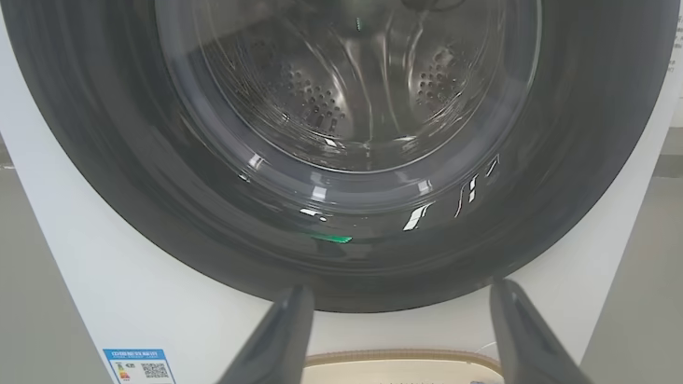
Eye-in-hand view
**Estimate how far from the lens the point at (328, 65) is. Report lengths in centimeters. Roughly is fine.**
42 cm

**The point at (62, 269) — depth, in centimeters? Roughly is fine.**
49 cm

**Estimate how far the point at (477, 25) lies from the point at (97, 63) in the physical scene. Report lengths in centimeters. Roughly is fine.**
30 cm

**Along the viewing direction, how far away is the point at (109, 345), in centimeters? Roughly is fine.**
54 cm

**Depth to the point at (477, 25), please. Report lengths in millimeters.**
372 mm

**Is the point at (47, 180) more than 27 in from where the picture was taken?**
nope

